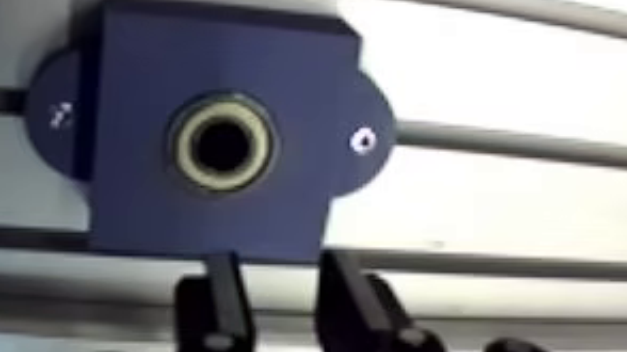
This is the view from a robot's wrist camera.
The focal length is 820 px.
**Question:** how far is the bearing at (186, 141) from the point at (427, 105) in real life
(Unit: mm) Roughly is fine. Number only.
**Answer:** 88

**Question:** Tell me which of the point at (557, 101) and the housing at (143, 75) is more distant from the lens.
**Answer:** point at (557, 101)

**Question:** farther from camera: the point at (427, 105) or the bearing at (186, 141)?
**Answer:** point at (427, 105)

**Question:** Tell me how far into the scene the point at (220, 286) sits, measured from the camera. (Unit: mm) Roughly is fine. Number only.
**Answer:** 158

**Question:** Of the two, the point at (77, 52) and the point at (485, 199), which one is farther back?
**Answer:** point at (485, 199)

